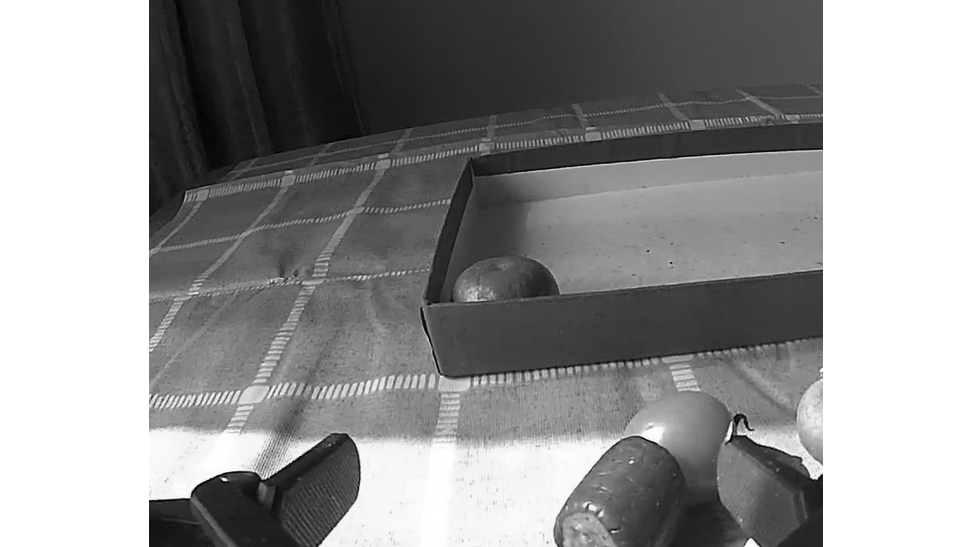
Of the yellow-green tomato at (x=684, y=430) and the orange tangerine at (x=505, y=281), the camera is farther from the orange tangerine.
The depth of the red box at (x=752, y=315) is 23 cm.
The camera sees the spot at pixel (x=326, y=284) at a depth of 34 cm.
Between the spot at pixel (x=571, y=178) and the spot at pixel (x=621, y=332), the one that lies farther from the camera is the spot at pixel (x=571, y=178).
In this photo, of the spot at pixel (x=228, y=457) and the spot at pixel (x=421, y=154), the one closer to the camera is the spot at pixel (x=228, y=457).
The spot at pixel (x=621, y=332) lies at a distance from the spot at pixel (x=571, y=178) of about 18 cm.
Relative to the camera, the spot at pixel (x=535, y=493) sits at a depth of 19 cm.
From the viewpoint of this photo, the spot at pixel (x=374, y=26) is 125 cm away.
